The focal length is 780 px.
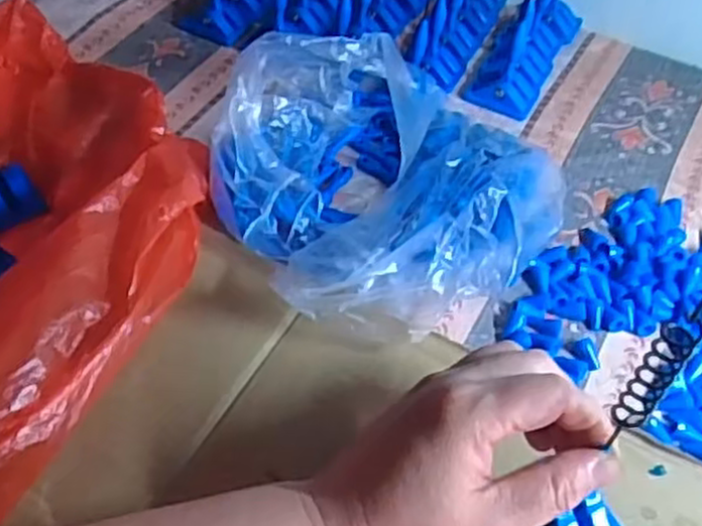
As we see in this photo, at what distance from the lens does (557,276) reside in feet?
1.410

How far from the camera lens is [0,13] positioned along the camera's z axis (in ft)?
1.666

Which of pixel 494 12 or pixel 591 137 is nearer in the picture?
pixel 591 137

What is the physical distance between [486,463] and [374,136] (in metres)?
0.258

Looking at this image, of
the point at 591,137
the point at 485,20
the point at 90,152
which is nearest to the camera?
the point at 90,152

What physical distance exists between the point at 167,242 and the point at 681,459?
10.49 inches

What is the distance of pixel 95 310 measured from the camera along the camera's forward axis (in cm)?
36.4

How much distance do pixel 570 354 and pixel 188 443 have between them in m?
0.195

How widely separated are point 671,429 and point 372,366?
144 mm

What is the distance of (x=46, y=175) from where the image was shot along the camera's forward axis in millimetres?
451

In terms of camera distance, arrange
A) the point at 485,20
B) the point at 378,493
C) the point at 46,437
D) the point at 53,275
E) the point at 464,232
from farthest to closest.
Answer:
the point at 485,20 > the point at 464,232 > the point at 53,275 > the point at 46,437 > the point at 378,493

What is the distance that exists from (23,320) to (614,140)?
382mm

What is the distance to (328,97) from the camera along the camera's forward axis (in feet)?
1.532

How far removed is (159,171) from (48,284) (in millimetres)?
90

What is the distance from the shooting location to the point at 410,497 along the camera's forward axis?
0.913ft

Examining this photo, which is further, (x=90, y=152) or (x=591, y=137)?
(x=591, y=137)

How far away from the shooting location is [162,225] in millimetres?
391

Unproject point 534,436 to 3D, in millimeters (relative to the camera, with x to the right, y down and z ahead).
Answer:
(78, 74, 333)

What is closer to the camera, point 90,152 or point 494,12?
point 90,152

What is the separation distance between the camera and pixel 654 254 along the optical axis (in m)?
0.439

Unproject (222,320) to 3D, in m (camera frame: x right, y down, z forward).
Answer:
(-0.066, 0.030, 0.396)

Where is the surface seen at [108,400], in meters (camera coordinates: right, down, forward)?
(-0.114, 0.064, 0.360)

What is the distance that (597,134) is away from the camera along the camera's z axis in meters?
0.526
